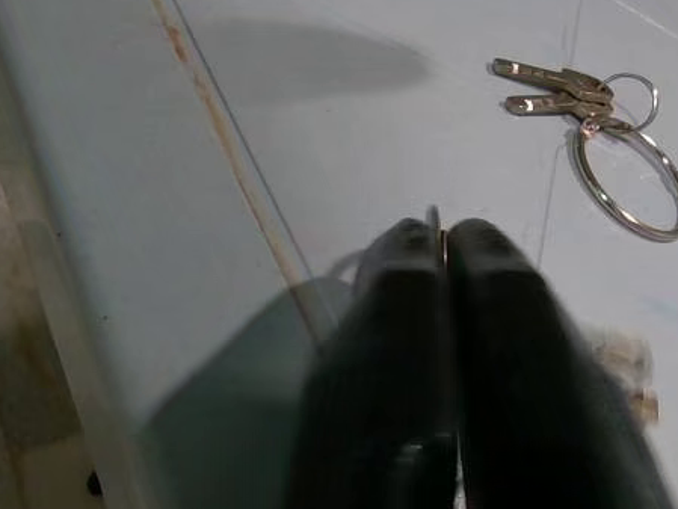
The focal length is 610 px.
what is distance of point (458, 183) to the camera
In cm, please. 15.3
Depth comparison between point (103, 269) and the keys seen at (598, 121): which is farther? keys seen at (598, 121)
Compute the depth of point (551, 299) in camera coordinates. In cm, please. 7.1
